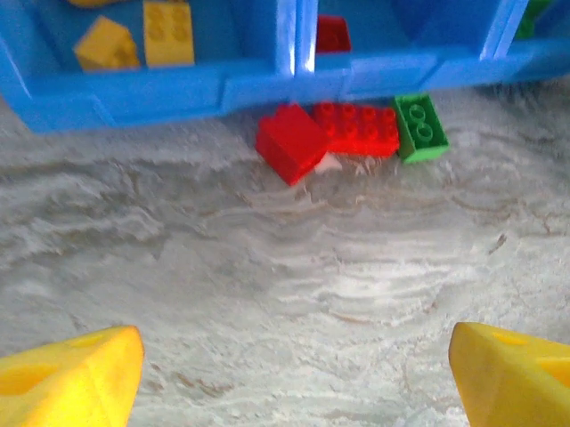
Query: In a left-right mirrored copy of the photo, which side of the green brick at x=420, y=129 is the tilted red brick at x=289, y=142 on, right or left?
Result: right
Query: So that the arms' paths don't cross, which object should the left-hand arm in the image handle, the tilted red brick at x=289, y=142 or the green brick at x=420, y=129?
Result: the tilted red brick
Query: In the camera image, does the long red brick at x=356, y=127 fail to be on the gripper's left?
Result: yes
